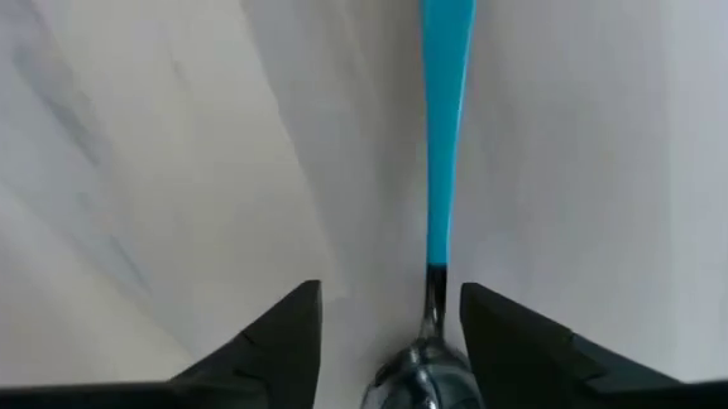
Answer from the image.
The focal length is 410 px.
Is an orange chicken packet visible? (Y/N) N
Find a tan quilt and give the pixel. not in view
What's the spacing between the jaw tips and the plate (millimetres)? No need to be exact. plate not visible
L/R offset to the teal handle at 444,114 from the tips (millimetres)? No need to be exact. right 8 millimeters
